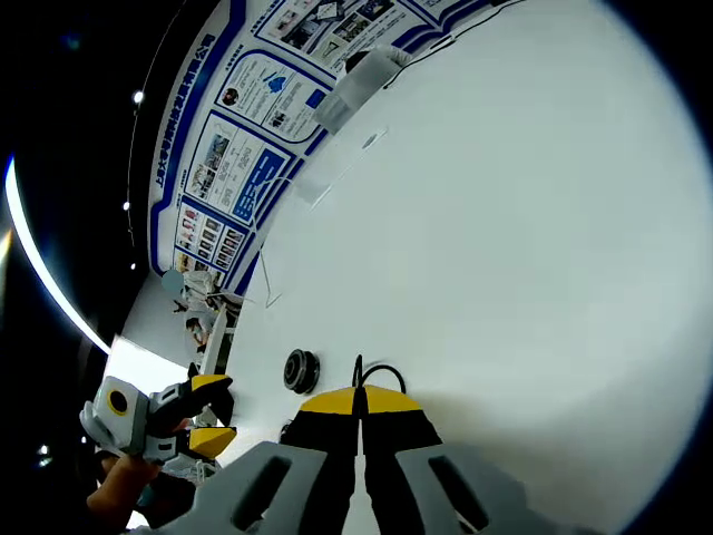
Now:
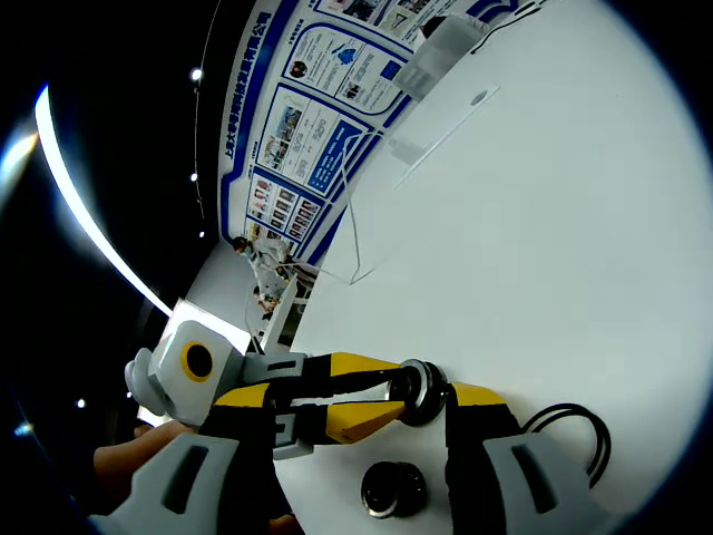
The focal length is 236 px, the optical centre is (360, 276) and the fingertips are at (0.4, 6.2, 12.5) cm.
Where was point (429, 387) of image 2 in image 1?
[302, 368]
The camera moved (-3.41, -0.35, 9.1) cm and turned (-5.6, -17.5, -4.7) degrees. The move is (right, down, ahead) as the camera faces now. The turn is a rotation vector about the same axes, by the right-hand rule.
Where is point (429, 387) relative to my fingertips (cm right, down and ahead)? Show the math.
Match in image 1: (302, 368)
Lens distortion: too large to triangulate
Estimated depth ≈ 12.1 cm
Right of the camera ≈ 3.9 cm
Down from the camera ≈ 6.4 cm
Offset = (right, down, depth) − fingertips = (3.9, 6.4, 12.1) − (0.4, 6.2, 12.5) = (3.5, 0.2, -0.4) cm
Between the fingers? maybe
